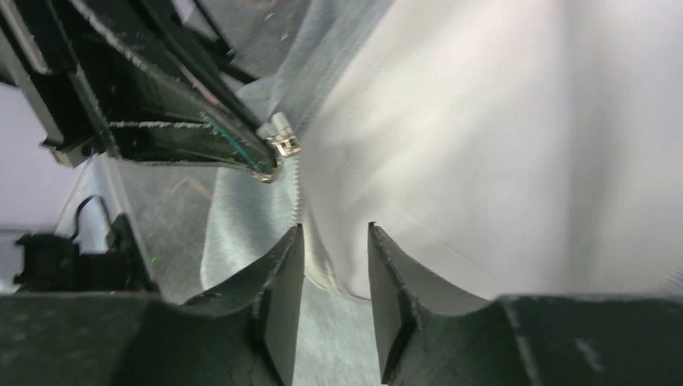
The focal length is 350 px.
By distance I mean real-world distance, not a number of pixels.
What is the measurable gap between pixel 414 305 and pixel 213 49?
1.421ft

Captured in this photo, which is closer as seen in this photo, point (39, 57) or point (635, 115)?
point (39, 57)

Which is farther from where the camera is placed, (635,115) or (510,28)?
(510,28)

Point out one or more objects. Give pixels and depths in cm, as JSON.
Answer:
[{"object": "slider", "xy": [283, 143], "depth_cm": 17.9}]

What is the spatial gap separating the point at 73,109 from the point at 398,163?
203mm

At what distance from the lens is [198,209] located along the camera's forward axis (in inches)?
18.01

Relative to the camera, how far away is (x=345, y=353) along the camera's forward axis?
11.59 inches

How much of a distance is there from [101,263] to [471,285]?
0.500 m

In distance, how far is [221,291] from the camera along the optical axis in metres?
0.081

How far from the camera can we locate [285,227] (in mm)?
334

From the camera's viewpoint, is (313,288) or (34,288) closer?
(313,288)

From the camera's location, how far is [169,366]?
4.1 centimetres

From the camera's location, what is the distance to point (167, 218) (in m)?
0.499

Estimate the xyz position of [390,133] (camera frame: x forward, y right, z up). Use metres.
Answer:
(0.271, 0.039, 0.048)

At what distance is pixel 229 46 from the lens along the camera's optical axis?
1.428 feet

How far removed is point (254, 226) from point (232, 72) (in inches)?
5.92

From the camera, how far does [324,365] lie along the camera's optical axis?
0.304 metres

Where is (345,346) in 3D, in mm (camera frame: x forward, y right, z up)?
(295, 5, -130)
